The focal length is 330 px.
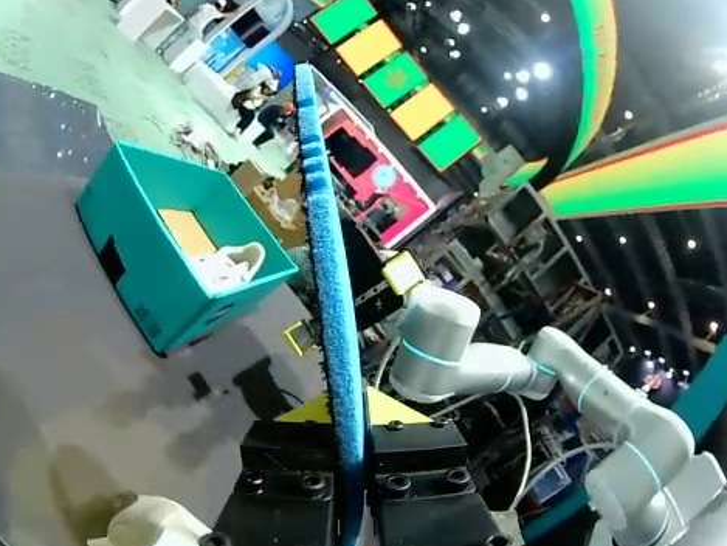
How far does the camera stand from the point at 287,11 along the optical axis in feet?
15.189

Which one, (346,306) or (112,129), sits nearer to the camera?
(346,306)

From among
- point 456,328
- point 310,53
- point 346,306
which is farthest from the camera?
point 310,53

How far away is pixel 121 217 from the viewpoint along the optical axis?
366 mm

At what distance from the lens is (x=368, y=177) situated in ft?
20.305

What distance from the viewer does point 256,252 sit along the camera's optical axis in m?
0.633

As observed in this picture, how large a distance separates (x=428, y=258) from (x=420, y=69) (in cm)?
566.1

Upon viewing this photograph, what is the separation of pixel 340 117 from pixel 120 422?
6.571 meters

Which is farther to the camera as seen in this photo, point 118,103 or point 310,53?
point 310,53

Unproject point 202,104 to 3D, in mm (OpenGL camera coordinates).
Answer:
(-2606, 2695, -4319)

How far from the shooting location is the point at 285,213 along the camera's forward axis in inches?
119.67

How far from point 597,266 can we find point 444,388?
22.878 feet

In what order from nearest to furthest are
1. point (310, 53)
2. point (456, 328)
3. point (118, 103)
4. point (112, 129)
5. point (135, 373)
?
point (135, 373)
point (456, 328)
point (112, 129)
point (118, 103)
point (310, 53)

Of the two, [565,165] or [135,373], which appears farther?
[565,165]

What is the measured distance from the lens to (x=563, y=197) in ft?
16.515

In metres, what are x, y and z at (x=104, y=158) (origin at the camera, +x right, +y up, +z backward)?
(-0.395, 0.172, -0.361)

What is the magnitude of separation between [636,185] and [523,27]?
3042mm

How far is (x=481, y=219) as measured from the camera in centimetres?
241.3

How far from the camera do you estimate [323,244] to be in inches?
3.05

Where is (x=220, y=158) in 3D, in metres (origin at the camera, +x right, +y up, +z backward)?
(-1.763, 1.399, -3.608)

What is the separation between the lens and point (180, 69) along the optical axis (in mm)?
4163

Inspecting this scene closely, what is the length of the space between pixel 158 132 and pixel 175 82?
2.449m

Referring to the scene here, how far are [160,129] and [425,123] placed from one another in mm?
5284
